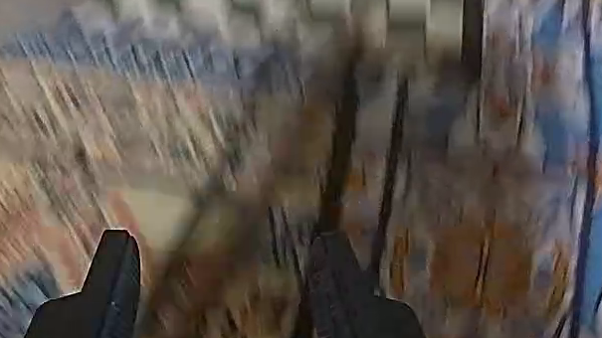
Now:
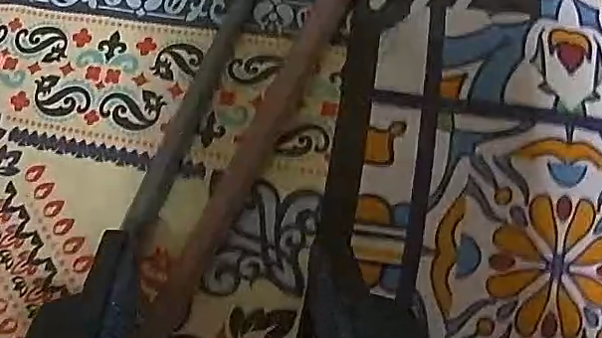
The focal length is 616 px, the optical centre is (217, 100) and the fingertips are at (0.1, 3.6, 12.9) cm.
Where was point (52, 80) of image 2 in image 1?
[126, 128]
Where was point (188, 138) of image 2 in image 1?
[224, 174]
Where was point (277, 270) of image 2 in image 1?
[284, 267]
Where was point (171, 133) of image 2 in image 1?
[212, 170]
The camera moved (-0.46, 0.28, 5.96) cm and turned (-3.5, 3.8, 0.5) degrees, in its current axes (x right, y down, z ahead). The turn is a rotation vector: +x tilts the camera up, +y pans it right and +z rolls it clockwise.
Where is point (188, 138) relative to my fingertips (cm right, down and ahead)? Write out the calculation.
Match in image 1: (224, 174)
Lens distortion: small
Without the rotation = (224, 174) rotated by (3.5, -3.8, -0.5) degrees = (184, 136)
Parallax in x = 184 - 188 = -4 px, too small to triangulate
Depth by eye ≈ 13.7 cm
Right of the camera = (x - centre x) · depth / focal length = (188 - 217) · 13.7 / 616 = -0.6 cm
Down from the camera = (y - centre y) · depth / focal length = (138 - 100) · 13.7 / 616 = 0.8 cm
From the fingertips = (right, down, depth) - fingertips = (-0.6, 0.8, 13.7) - (0.1, 3.6, 12.9) = (-0.7, -2.8, 0.8) cm
Between the fingers? no
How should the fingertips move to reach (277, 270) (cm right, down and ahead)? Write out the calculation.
Match in image 1: (284, 267)
Lens distortion: small
Without the rotation = (284, 267) rotated by (3.5, -3.8, -0.5) degrees = (243, 226)
Parallax in y = 226 - 270 = -44 px
Pixels from centre = 226 - 100 = 126 px
Depth = (focal length · move down - pixels from centre · move ahead) / parallax = (616 · 0.28 - 126 · 5.96) / (-44) = (172.48 - 750.96) / (-44) = -578.48 / (-44) = 13.1 cm
Right of the camera ≈ 1.3 cm
Down from the camera ≈ 3.8 cm
From the fingertips = (right, down, depth) - fingertips = (1.3, 3.8, 13.1) - (0.1, 3.6, 12.9) = (1.2, 0.2, 0.2) cm
Between the fingers? yes
